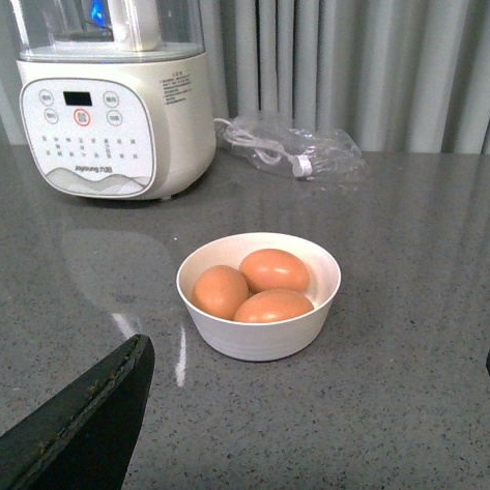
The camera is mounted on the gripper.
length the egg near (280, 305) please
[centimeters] 5.0 cm
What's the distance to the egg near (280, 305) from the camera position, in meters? 0.277 m
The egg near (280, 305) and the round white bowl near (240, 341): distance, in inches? 1.4 in
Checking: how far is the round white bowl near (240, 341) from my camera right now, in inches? 10.7 in
